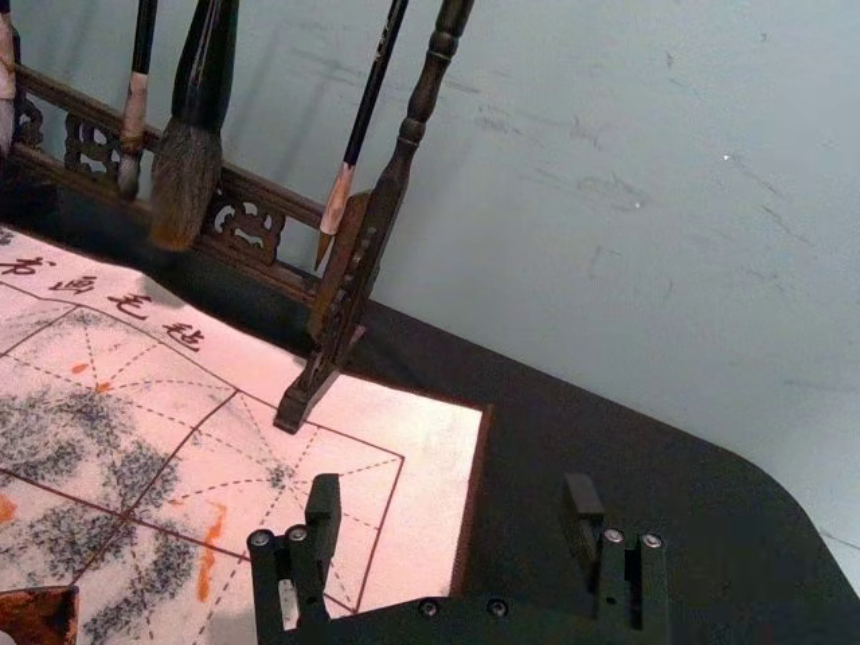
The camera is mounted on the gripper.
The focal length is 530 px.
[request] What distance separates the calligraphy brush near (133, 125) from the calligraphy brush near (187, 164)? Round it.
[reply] 5 centimetres
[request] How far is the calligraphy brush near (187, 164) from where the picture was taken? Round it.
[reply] 26 centimetres
